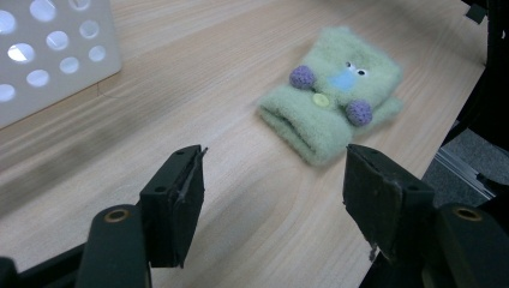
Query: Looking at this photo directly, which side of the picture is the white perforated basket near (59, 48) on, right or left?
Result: left
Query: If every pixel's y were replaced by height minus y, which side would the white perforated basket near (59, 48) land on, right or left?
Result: left
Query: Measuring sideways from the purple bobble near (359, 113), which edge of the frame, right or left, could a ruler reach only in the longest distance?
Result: left
